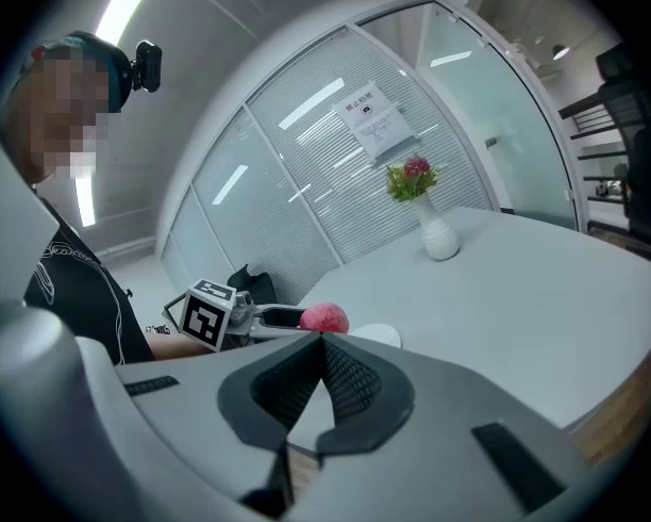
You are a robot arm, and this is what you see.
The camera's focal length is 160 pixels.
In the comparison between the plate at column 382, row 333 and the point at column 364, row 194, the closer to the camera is the plate at column 382, row 333.
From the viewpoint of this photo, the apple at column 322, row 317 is 0.226 m away.
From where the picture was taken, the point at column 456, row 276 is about 0.322 m away.
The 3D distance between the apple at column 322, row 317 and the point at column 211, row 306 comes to 0.148 m.
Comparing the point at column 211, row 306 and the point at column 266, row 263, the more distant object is the point at column 266, row 263.
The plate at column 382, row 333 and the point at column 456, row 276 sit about 0.227 m from each other.
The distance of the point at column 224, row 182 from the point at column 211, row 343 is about 1.643 m.
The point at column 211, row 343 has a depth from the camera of 0.166 m.
